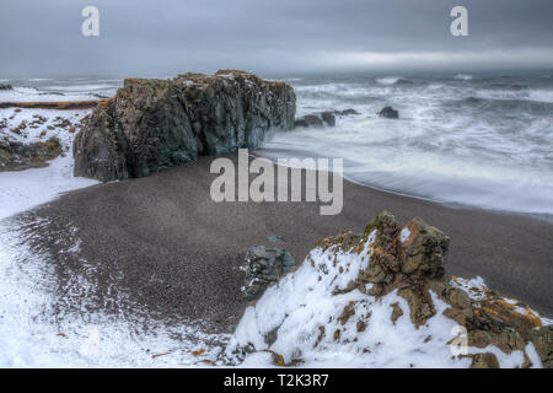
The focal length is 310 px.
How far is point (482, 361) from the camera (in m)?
2.156
